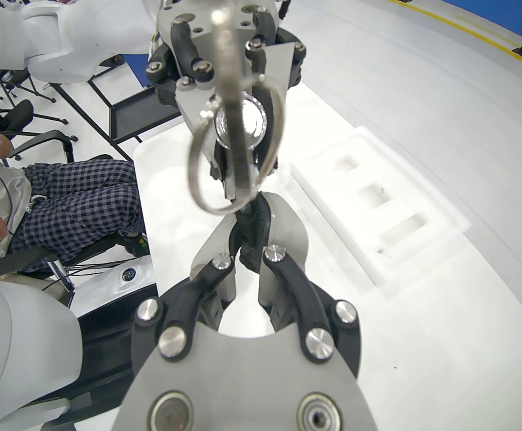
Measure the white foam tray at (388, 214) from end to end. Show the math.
Actual size ≈ 30.3 cm
Endpoints: (336, 140), (425, 258)
Size in pixels = √((425 - 336)² + (258 - 140)²) = 148 px
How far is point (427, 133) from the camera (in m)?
1.194
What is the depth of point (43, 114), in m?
2.163
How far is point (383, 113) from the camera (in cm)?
133.1
